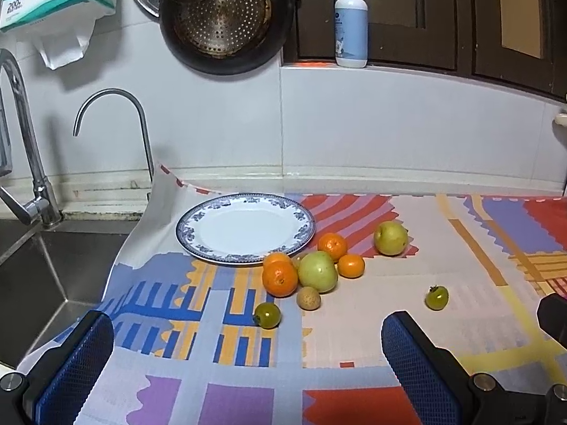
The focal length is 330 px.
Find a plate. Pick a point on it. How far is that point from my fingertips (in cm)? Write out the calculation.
Where the fingertips would meet: at (246, 305), depth: about 13.1 cm
Plate: at (238, 227), depth: about 52.7 cm
Ahead = object depth - fingertip depth = 52.7 - 13.1 = 39.6 cm
Right of the fingertips: about -1.5 cm
Down from the fingertips: about -2.4 cm
Total distance = sqrt(ahead^2 + right^2 + down^2) = sqrt(39.6^2 + (-1.5)^2 + (-2.4)^2) = 39.7 cm
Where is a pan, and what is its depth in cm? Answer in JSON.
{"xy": [231, 32], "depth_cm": 45.7}
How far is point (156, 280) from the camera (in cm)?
41.7
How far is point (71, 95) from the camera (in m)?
0.58
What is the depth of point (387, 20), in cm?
51.3
